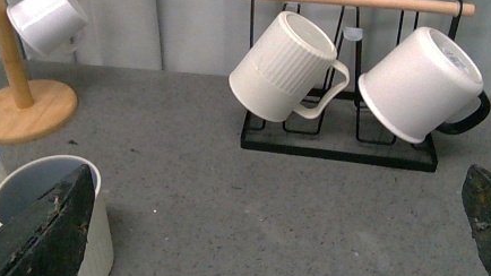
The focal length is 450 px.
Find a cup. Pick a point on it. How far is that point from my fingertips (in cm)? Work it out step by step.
Where the fingertips would meet: pixel (268, 176), depth ≈ 10.0 cm
Cup: pixel (293, 53), depth ≈ 44.8 cm
Forward = object depth − fingertip depth = 44.8 − 10.0 = 34.8 cm
Right of the fingertips ≈ 5.2 cm
Down from the fingertips ≈ -4.4 cm
Straight-line distance = √(forward² + right² + down²) = √(34.8² + 5.2² + (-4.4)²) = 35.5 cm
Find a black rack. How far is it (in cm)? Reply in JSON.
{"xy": [346, 132], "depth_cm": 56.0}
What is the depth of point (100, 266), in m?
0.374
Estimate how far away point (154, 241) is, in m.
0.424
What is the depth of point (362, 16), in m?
0.531
